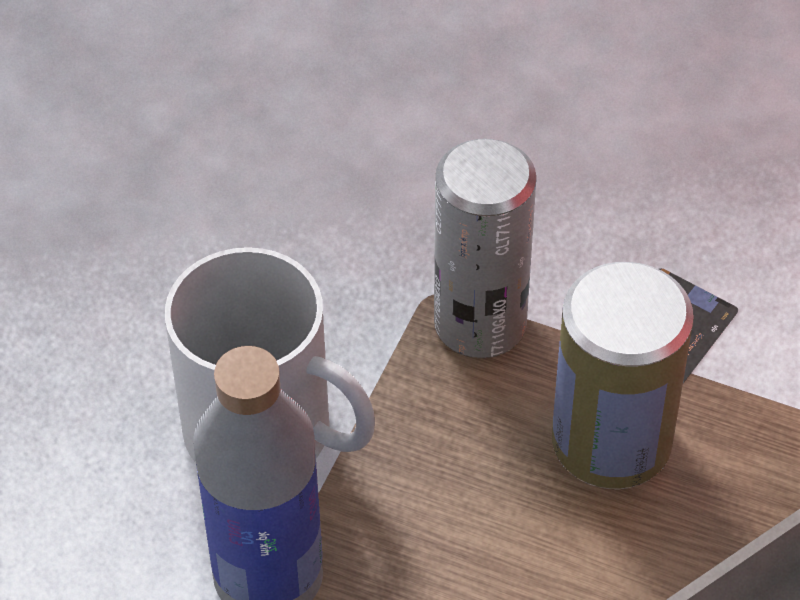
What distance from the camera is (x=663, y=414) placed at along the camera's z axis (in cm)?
112.4

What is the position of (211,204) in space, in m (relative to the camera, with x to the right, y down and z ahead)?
(-0.113, -0.057, 1.297)

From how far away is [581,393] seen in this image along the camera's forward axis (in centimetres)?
111.1

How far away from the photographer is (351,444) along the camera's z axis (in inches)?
45.14

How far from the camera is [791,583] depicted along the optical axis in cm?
113.2

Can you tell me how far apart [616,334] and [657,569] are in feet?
0.460

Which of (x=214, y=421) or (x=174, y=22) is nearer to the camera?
(x=214, y=421)

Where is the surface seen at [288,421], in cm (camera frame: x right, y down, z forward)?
(-5.3, 5.7, 102.0)

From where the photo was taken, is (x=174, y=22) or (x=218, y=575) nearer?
(x=218, y=575)

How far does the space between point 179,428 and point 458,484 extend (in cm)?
15.8

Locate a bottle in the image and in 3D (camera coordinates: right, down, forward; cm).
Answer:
(258, 484), at (-6.7, 8.7, 102.3)

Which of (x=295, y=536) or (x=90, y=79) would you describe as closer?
(x=295, y=536)

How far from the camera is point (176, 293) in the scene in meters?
1.125

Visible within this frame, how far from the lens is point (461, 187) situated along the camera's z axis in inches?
44.38

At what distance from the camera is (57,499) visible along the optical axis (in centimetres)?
117.0

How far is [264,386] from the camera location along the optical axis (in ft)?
3.260

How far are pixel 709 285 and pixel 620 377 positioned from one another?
7.51 inches

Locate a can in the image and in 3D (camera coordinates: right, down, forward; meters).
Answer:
(483, 246), at (0.044, -0.028, 1.141)

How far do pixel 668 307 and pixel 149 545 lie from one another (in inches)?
11.93
